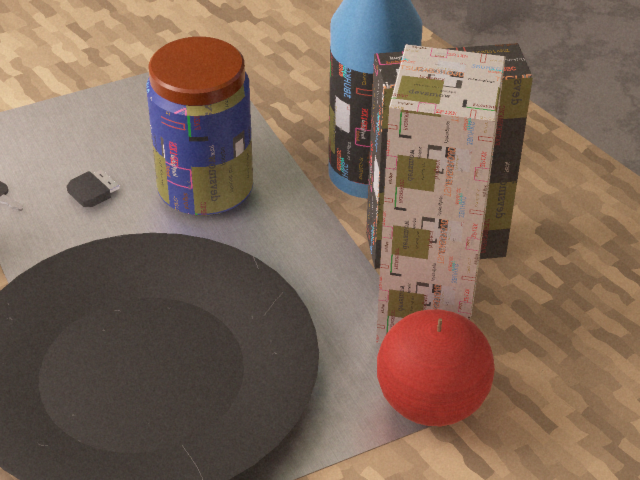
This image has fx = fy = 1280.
Along the camera's viewing axis, point [461, 231] is 82.1 cm out.
The distance between the lens and the plug @ [92, 188] is 101.6 cm.
Measured in 3D, the distance from the plug @ [92, 188] to the plate @ [150, 361] is 18.8 cm.
